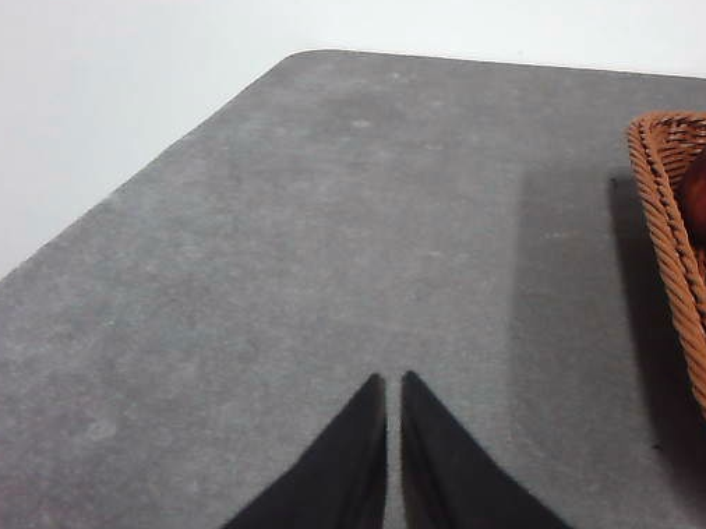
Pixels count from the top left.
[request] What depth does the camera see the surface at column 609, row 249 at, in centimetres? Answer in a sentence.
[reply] The camera is separated from the surface at column 609, row 249 by 37.3 cm.
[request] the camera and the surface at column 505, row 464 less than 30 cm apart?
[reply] yes
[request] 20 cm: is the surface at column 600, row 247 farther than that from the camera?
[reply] yes
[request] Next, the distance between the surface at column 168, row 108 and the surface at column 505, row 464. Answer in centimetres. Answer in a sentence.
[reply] distance from the surface at column 168, row 108 to the surface at column 505, row 464 is roughly 69.2 cm
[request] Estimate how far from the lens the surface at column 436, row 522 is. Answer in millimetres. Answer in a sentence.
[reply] Measured from the camera, the surface at column 436, row 522 is 83 mm away.
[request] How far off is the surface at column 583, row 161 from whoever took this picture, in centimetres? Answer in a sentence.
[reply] The depth of the surface at column 583, row 161 is 47.6 cm.
